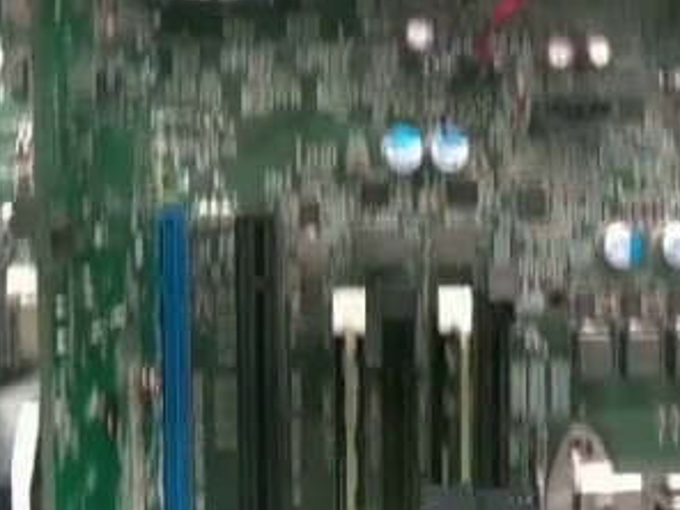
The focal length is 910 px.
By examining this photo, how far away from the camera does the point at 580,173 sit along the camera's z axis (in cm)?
19.1

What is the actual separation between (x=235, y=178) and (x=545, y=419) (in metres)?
0.08

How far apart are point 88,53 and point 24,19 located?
0.047ft

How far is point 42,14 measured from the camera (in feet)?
0.40

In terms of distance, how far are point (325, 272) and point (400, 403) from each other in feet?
0.10

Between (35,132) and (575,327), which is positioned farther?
(575,327)

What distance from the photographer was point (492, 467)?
0.19m

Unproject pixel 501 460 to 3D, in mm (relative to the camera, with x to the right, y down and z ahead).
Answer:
(34, 43, 194)

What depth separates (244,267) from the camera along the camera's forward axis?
187mm

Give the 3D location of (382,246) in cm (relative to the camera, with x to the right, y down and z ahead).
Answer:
(0.9, -0.2, 19.2)

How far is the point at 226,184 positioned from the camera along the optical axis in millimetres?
194

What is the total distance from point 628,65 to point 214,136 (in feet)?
0.29

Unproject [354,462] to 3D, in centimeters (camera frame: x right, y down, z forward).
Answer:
(0.3, 4.1, 18.4)

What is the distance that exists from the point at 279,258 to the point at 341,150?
0.03 m

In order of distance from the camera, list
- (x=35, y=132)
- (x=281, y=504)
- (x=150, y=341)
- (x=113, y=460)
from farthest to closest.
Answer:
(x=281, y=504), (x=150, y=341), (x=113, y=460), (x=35, y=132)

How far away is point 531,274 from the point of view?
19.4 cm

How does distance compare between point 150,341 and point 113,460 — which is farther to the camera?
point 150,341

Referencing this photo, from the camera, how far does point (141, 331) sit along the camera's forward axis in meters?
0.17

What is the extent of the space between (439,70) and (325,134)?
2.8 centimetres

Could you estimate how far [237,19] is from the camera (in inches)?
7.54

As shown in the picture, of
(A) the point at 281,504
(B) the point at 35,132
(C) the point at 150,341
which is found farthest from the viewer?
(A) the point at 281,504

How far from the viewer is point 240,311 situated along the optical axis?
7.50 inches
